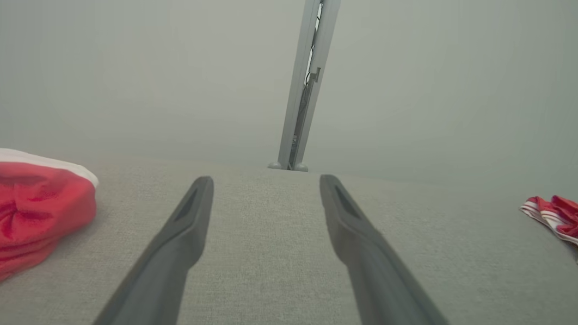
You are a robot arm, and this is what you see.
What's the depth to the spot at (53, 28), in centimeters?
Approximately 52.5 centimeters
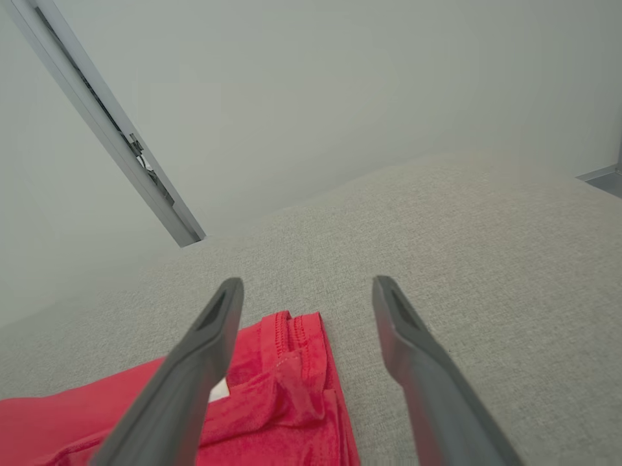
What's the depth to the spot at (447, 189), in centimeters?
Approximately 33.4 centimeters
